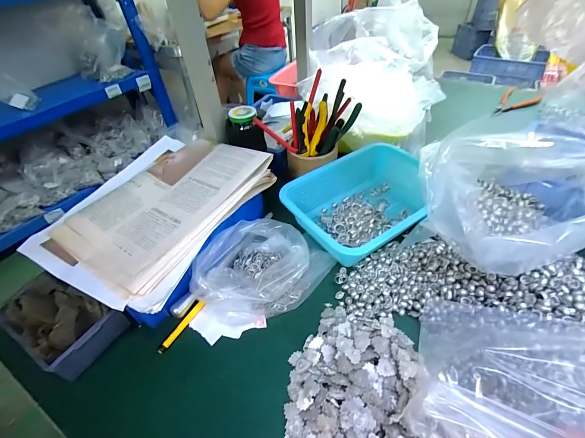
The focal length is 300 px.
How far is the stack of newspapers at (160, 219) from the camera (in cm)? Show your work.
Edges: (111, 288), (253, 149)
Actual size ≈ 29.8 cm
Size in the image = sqrt((253 - 111)^2 + (288 - 149)^2) = 199 px
Distance from the camera = focal length * actual size / size in the image = 300 * 29.8 / 199 = 44.9 cm
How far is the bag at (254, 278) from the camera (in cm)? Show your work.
Edges: (303, 235), (225, 323)
Actual size ≈ 17.5 cm
Size in the image = sqrt((303 - 225)^2 + (323 - 235)^2) = 118 px
Distance from the camera = focal length * actual size / size in the image = 300 * 17.5 / 118 = 44.5 cm
